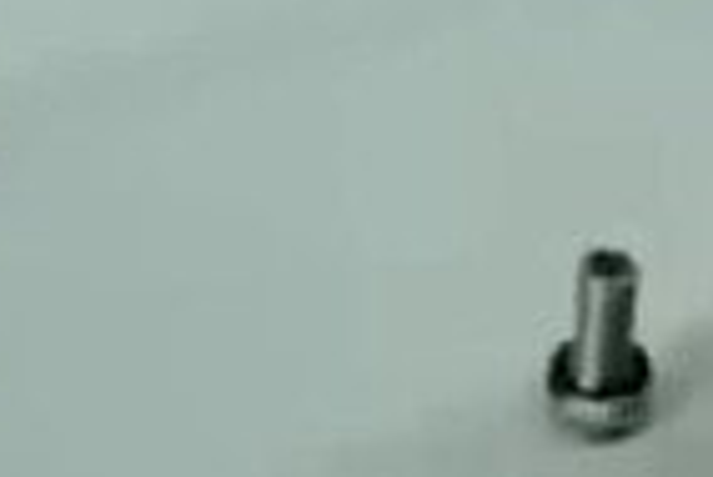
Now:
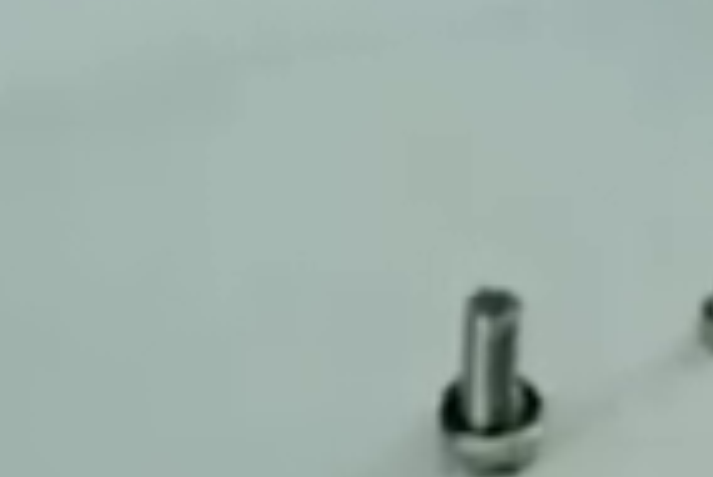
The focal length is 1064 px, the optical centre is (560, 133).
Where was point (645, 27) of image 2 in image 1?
out of view
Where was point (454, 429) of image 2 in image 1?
[562, 391]
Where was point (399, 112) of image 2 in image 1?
[506, 77]
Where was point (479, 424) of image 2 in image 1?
[588, 387]
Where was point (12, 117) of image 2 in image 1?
[116, 73]
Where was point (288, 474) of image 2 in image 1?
[386, 434]
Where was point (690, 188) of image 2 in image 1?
out of view
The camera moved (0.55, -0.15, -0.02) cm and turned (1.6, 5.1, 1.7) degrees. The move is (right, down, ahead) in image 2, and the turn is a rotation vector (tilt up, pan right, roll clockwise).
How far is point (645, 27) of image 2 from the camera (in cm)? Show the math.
In image 1: out of view, so can't triangulate
Estimated depth ≈ 64.1 cm
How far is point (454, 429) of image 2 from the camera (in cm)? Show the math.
In image 1: (562, 391)
Lens distortion: too large to triangulate
Estimated depth ≈ 35.2 cm
